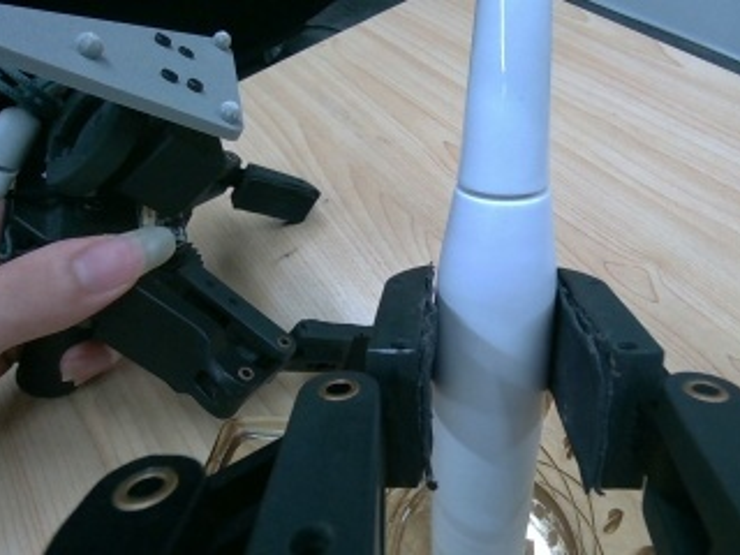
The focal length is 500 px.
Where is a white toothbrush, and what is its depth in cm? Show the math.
Pixel: (496, 232)
Edge pixels: (438, 276), (556, 279)
Size in pixels = sqrt((556 - 438)^2 + (279 - 276)^2) = 118 px
Real size ≈ 2.1 cm
Distance = focal length * real size / size in pixels = 500 * 2.1 / 118 = 8.9 cm
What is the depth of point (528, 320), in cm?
8.9
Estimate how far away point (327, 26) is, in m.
1.464
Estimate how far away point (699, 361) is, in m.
0.216
